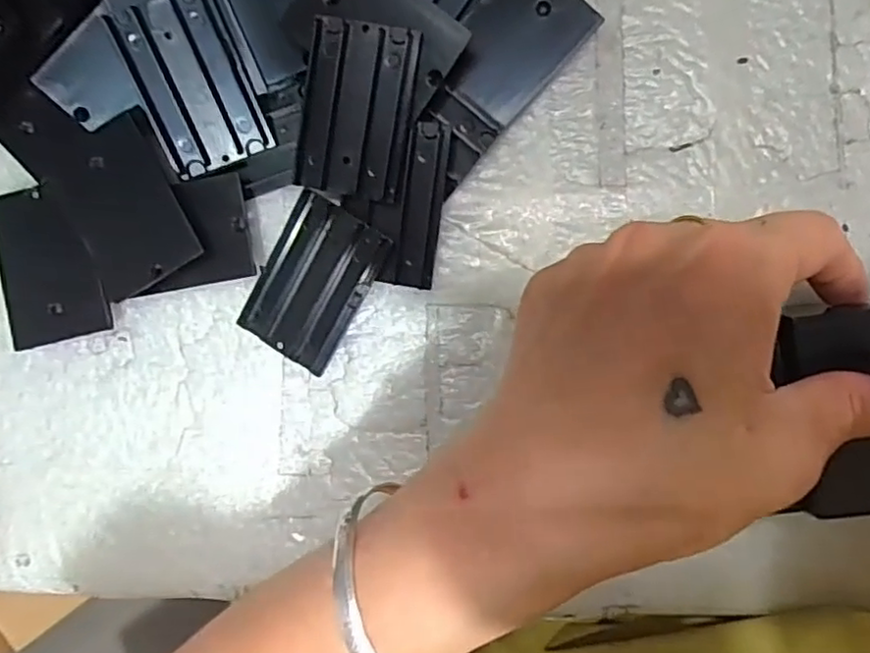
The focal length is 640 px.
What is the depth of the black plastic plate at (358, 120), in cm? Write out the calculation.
Edges: (365, 21), (342, 198)
True size ≈ 5.8 cm
Size in the image = √((365 - 342)² + (198 - 21)²) = 178 px
Distance = focal length · true size / size in the image = 640 · 5.8 / 178 = 20.9 cm
